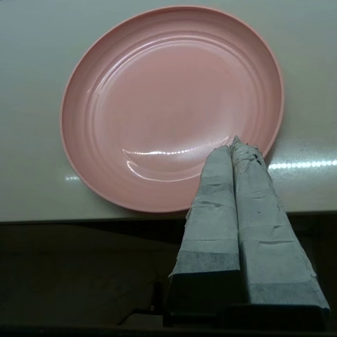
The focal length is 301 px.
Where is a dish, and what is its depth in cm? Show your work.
Pixel: (168, 102)
Opposite edges: (73, 168), (265, 42)
Apparent size = √((265 − 73)² + (168 − 42)²) = 230 px
True size ≈ 19.5 cm
Distance from the camera = focal length × true size / apparent size = 301 × 19.5 / 230 = 25.5 cm
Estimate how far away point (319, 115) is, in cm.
25.8
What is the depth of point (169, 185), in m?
0.257
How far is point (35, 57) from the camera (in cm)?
32.0
